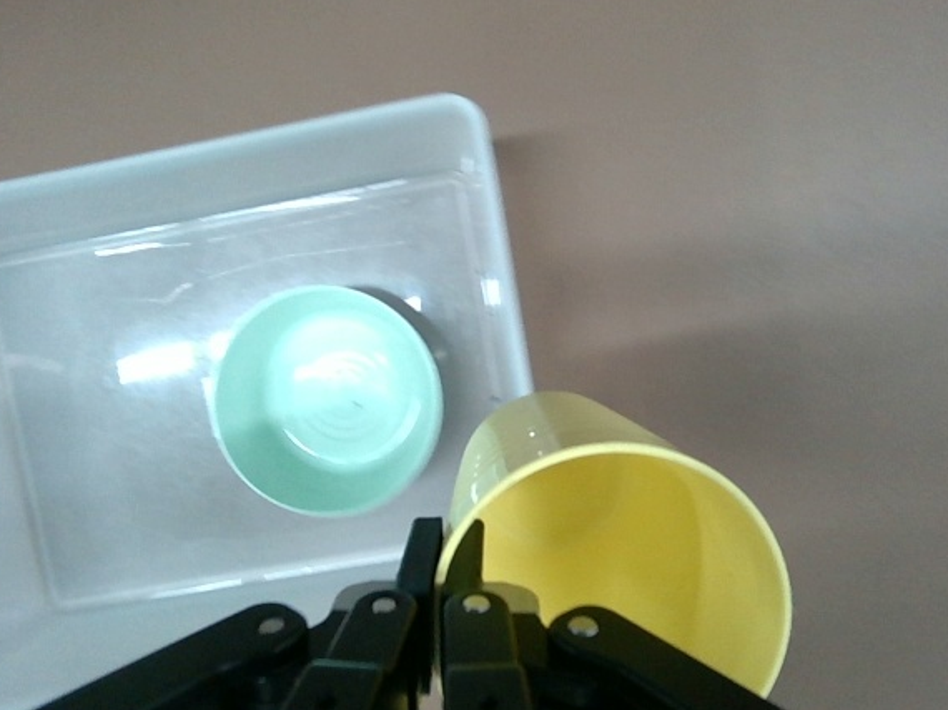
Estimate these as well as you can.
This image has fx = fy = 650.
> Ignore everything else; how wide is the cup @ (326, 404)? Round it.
around 5 inches
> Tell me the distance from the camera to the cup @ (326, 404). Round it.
around 15 inches
